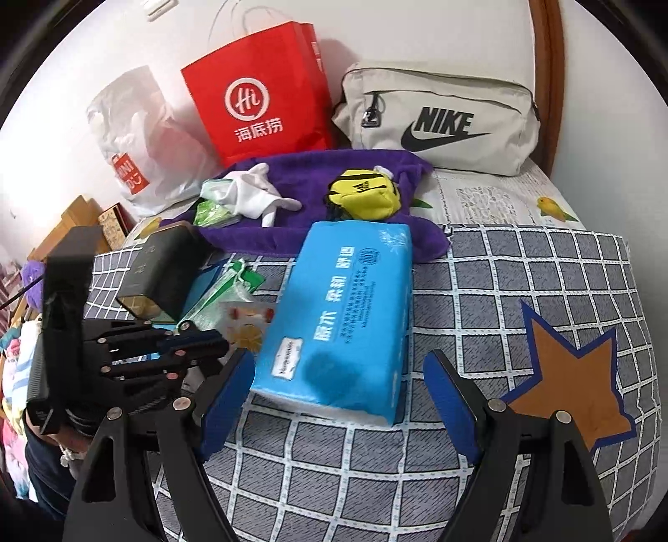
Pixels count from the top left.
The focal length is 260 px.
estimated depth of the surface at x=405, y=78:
29.2 cm
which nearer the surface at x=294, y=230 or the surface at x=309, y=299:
The surface at x=309, y=299
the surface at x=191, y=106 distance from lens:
42.2 cm
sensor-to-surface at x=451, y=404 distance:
8.1 cm
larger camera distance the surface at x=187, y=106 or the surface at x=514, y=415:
The surface at x=187, y=106
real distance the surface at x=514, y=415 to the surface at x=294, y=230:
24.3 cm
